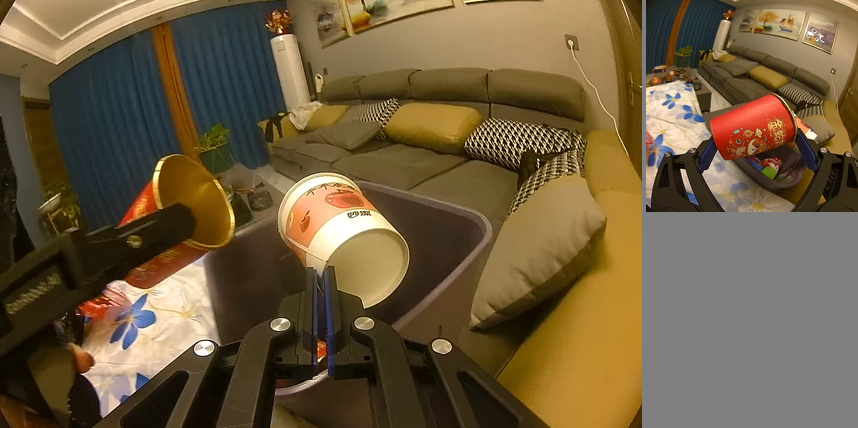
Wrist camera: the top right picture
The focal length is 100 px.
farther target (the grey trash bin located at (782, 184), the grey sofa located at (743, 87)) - the grey sofa
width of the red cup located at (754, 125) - 0.056 metres
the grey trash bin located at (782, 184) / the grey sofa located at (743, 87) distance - 1.213 metres
